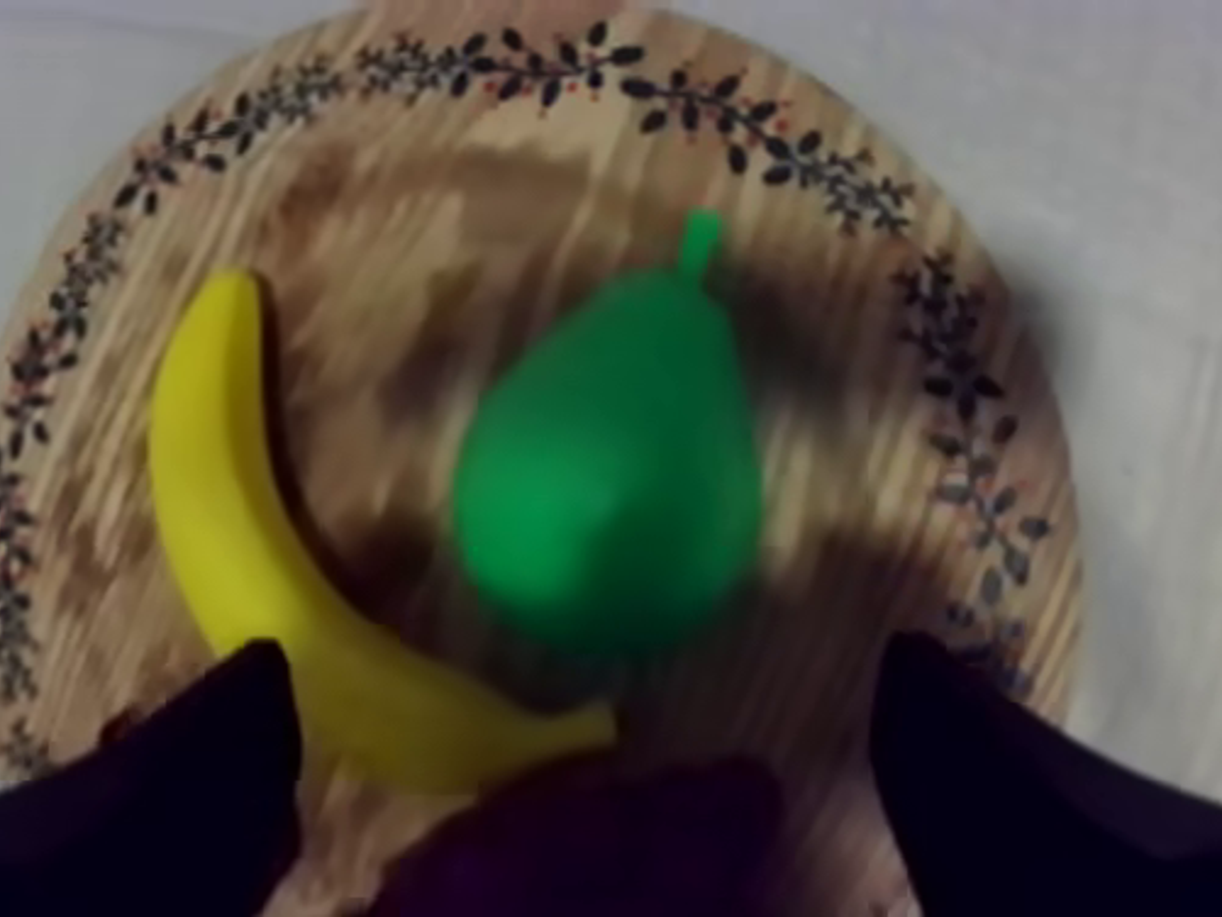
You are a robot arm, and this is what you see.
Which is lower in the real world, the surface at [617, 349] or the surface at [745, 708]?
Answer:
The surface at [745, 708]
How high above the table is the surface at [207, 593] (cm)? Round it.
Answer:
3 centimeters
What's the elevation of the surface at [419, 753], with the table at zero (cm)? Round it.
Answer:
3 centimeters
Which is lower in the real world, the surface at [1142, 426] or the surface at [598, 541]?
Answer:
The surface at [1142, 426]
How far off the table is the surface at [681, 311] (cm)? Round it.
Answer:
4 centimeters
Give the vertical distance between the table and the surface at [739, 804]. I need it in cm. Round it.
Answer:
4 centimeters
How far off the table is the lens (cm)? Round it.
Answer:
22 centimeters
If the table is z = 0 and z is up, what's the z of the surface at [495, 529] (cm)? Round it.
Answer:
5 centimeters
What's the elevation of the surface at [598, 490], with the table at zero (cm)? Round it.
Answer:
5 centimeters
